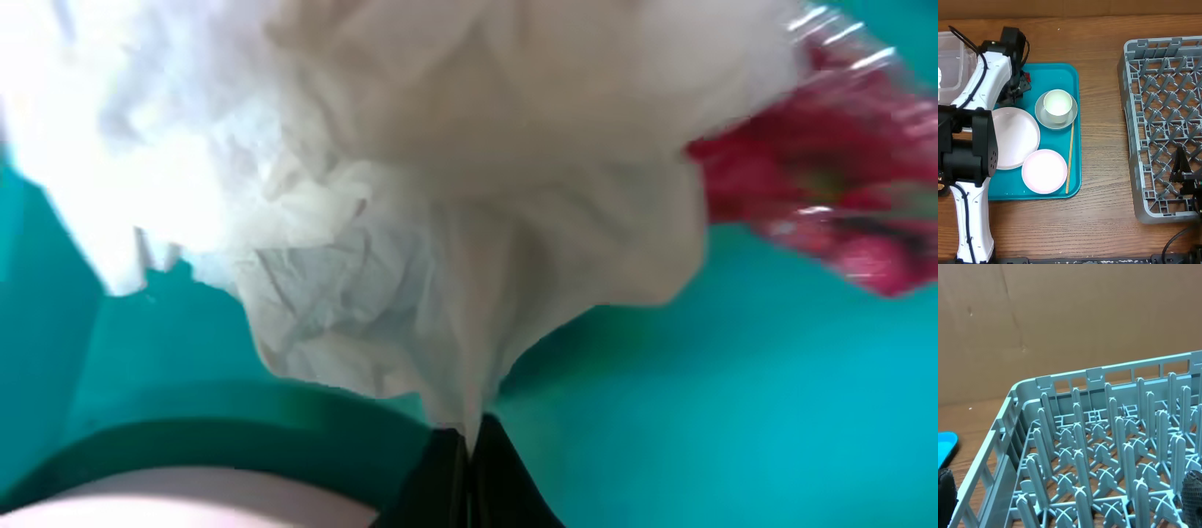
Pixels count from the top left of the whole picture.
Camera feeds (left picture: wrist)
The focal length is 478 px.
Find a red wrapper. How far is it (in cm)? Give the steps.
Location: (828, 191)
Opposite edges: (796, 249), (885, 45)
Size in the image = √((885 - 796)² + (249 - 45)²) = 223 px
Actual size ≈ 3.5 cm
Distance = focal length × actual size / size in the image = 478 × 3.5 / 223 = 7.5 cm
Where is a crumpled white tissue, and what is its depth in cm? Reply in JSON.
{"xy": [439, 220], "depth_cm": 8.6}
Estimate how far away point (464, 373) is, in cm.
9.4
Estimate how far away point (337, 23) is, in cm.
8.1
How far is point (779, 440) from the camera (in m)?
0.099
